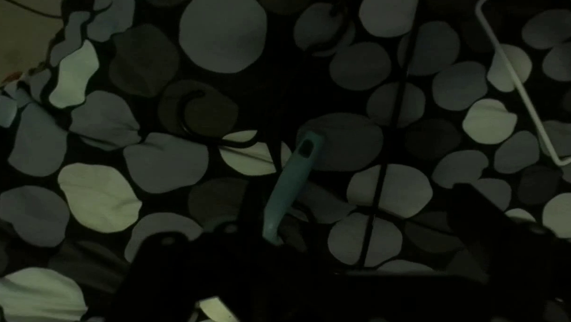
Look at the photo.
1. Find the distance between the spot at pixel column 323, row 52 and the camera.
13.7 in
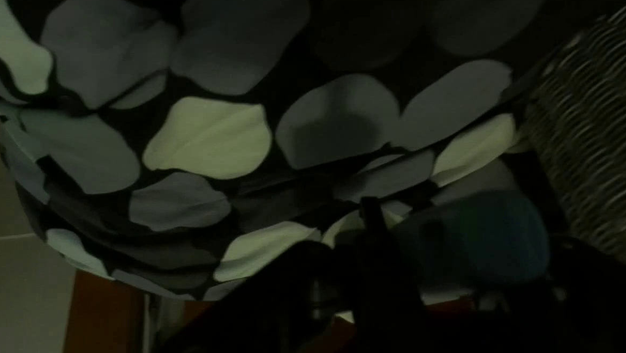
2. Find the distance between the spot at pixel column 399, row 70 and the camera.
10.5 in
